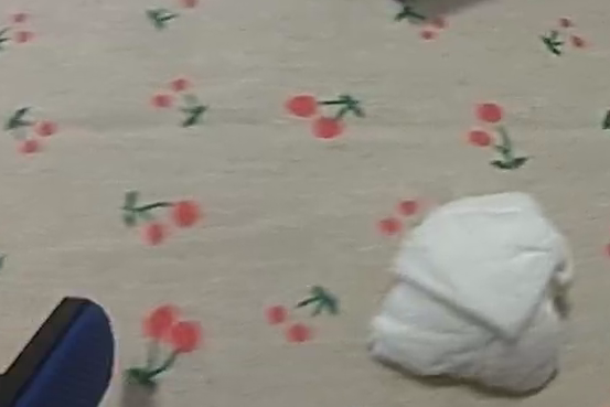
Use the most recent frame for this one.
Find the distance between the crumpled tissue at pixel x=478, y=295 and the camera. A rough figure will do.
approximately 123 millimetres

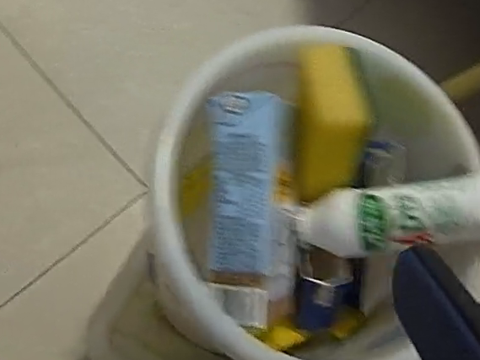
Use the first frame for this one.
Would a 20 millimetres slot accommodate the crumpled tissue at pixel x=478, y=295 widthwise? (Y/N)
N

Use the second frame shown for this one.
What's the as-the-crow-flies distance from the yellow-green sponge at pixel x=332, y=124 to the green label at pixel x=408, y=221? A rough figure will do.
approximately 62 millimetres

